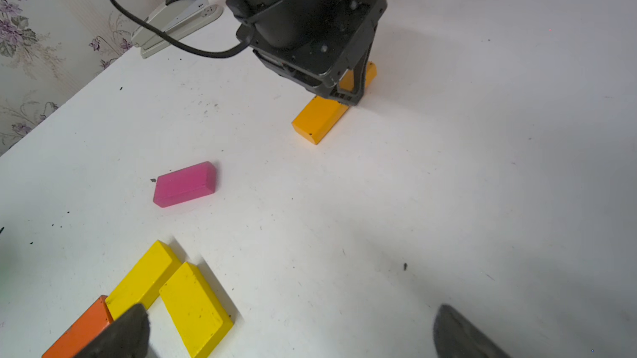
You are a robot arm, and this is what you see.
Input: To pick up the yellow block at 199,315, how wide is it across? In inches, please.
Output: 1.3
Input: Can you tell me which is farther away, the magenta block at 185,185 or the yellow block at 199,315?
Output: magenta block
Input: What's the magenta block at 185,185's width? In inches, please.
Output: 1.2
